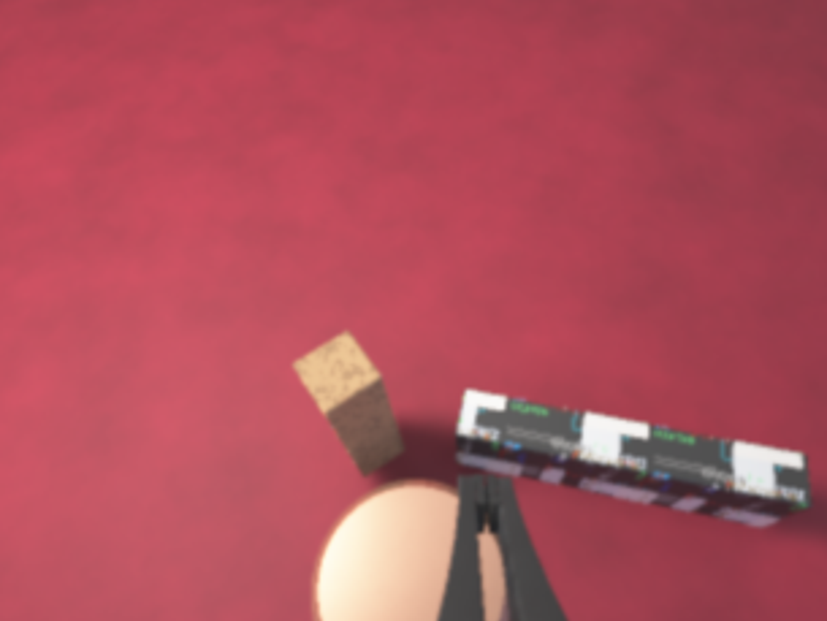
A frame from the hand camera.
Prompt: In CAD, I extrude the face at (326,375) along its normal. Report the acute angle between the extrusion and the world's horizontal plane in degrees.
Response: around 90°

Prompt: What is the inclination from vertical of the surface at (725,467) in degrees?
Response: around 90°

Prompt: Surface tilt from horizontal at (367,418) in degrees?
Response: around 90°

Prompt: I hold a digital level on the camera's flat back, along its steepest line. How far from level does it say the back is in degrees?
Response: around 32°

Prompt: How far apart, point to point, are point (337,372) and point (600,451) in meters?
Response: around 0.119 m

